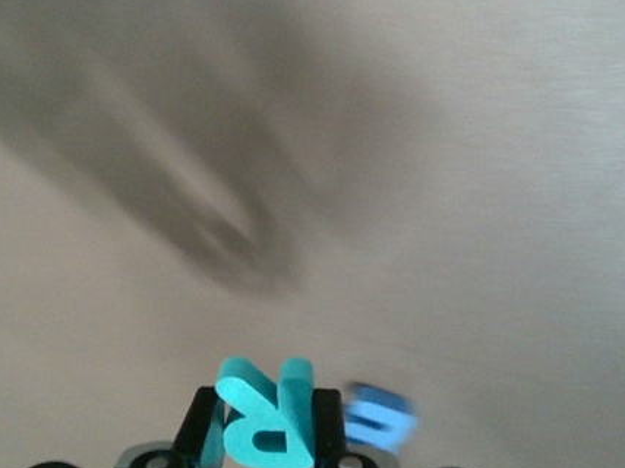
Can you tell me whether the point at <199, 413> or the point at <161, 303> is closer to the camera? Reply in plain English.
Weighing the point at <199, 413> against the point at <161, 303> for camera distance, the nearer is the point at <199, 413>.
distance from camera to the point at <583, 212>? Reply in plain English.
The camera is separated from the point at <583, 212> by 17.1 cm.
Given the point at <480, 21> and the point at <496, 448>, return the one farther from the camera. Reply in plain English.
Ranking the point at <480, 21> and the point at <496, 448> by depth, the farther comes out as the point at <496, 448>.
I need to know if the point at <94, 170> is closer than 30 cm to the camera.
yes
depth from camera for the point at <466, 113>
Reply in plain English.
The point at <466, 113> sits 15.9 cm from the camera.
